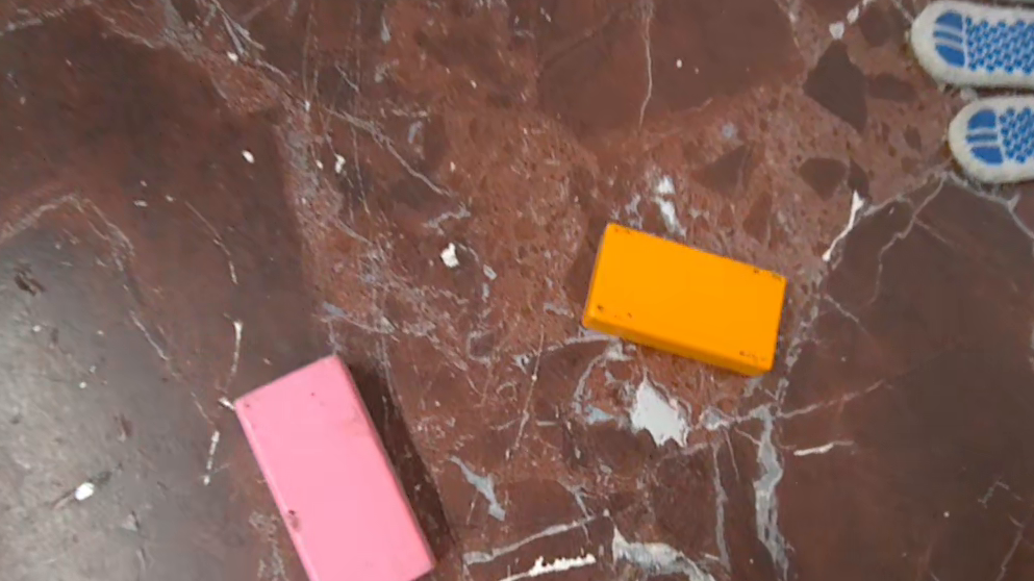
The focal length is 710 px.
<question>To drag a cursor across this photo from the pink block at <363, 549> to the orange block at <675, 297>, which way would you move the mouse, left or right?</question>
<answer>right</answer>
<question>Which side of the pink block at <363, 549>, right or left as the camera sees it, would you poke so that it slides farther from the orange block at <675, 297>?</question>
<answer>right</answer>
